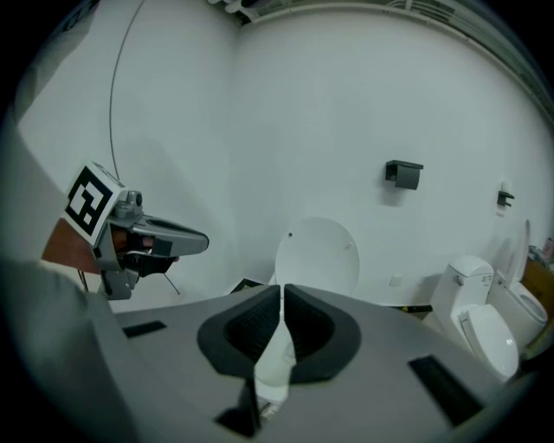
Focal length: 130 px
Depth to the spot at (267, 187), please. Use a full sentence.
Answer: The camera sees the spot at (267, 187) at a depth of 0.844 m.
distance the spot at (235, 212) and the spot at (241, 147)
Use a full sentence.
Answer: The real-world distance between the spot at (235, 212) and the spot at (241, 147) is approximately 0.485 m.
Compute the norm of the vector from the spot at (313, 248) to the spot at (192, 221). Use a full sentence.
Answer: The distance of the spot at (313, 248) from the spot at (192, 221) is about 0.662 m.
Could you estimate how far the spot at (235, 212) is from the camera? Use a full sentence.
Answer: The spot at (235, 212) is at a depth of 0.990 m.
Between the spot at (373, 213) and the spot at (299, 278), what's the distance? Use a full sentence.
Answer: A straight line from the spot at (373, 213) to the spot at (299, 278) would be 0.551 m long.
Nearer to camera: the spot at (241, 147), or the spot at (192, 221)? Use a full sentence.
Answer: Between the spot at (241, 147) and the spot at (192, 221), the one more in the foreground is the spot at (192, 221).
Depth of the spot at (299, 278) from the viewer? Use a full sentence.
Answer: Judging by eye, the spot at (299, 278) is 0.561 m from the camera.
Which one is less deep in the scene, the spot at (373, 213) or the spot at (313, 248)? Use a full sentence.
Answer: Of the two, the spot at (373, 213) and the spot at (313, 248), the one nearest the camera is the spot at (313, 248).
